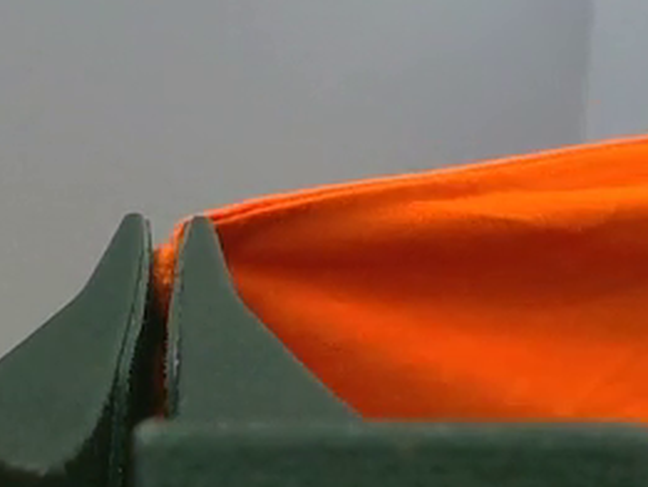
Between the spot at pixel x=269, y=237 and the spot at pixel x=105, y=1, the more distant from the lens is the spot at pixel x=105, y=1.
Between the spot at pixel x=217, y=58 and the spot at pixel x=480, y=309, the object deeper in the scene is the spot at pixel x=217, y=58.
The photo places the spot at pixel x=222, y=11 at a depth of 25.8 in.
Comparing how far the spot at pixel x=197, y=349 and the spot at pixel x=470, y=311 are from the camera, the farther is the spot at pixel x=470, y=311.
